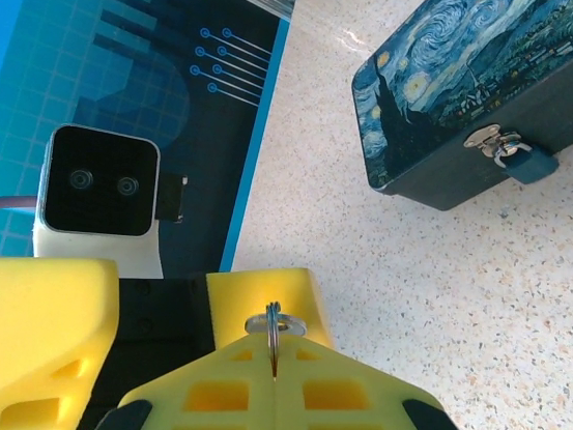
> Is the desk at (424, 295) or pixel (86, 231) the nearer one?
It's pixel (86, 231).
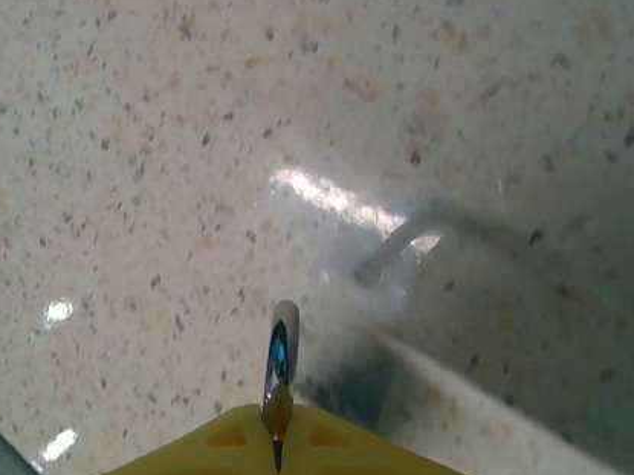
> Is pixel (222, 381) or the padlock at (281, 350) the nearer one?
It's the padlock at (281, 350).
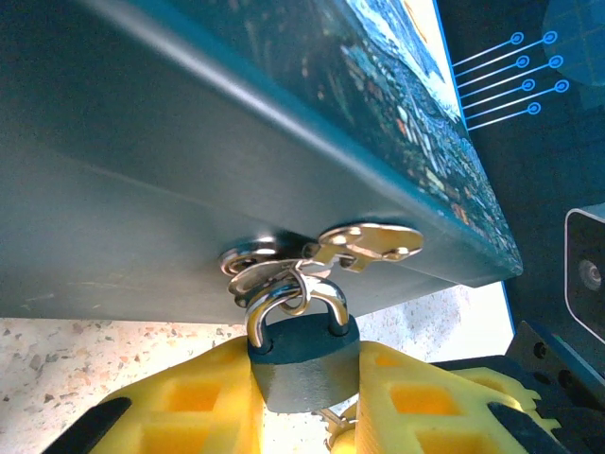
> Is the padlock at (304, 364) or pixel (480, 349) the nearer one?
It's the padlock at (304, 364).
